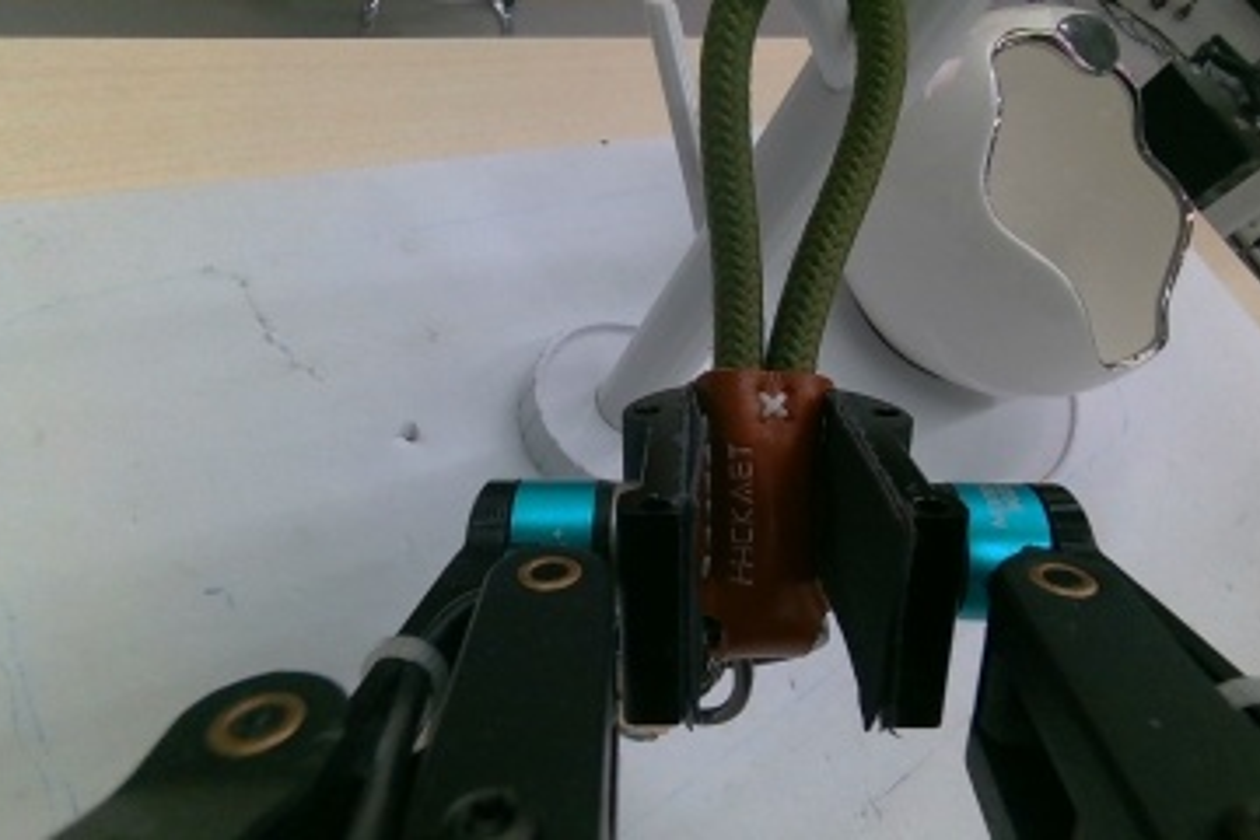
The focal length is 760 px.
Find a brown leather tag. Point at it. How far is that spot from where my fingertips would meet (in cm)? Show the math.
Where the fingertips would meet: at (751, 470), depth ≈ 11.4 cm
Brown leather tag: at (761, 404), depth ≈ 8.9 cm
Forward = object depth - fingertip depth = 8.9 - 11.4 = -2.5 cm
Right of the fingertips ≈ -0.1 cm
Down from the fingertips ≈ -0.9 cm
Total distance = √(forward² + right² + down²) = √((-2.5)² + (-0.1)² + (-0.9)²) = 2.7 cm
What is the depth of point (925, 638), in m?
0.076
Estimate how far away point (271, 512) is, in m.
0.180
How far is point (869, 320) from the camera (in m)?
0.284
